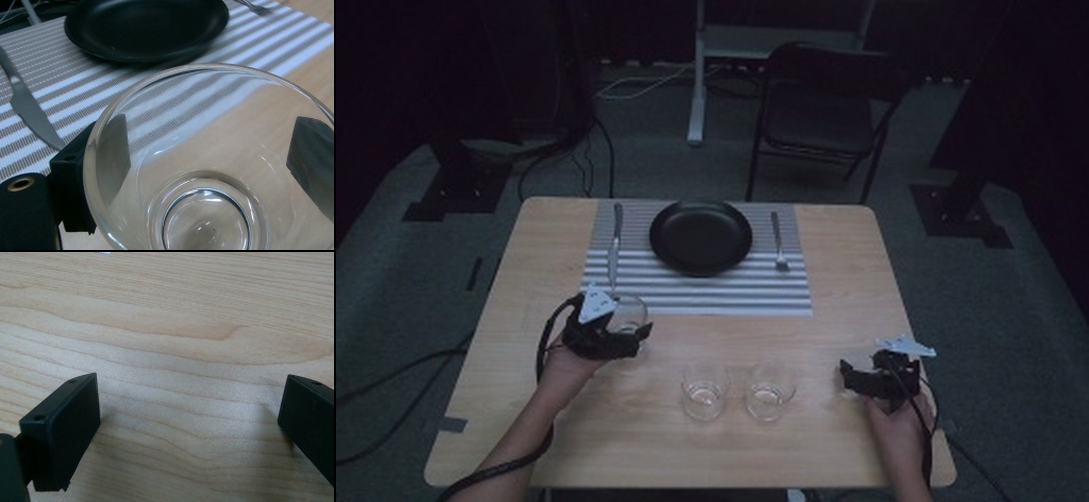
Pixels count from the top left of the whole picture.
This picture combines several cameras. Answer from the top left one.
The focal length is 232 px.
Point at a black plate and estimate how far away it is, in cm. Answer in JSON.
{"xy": [148, 20], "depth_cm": 32.9}
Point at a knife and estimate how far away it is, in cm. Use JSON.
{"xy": [26, 101], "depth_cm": 23.3}
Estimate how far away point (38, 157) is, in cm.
19.5
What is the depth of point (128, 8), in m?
0.344
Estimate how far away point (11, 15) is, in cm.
136.4
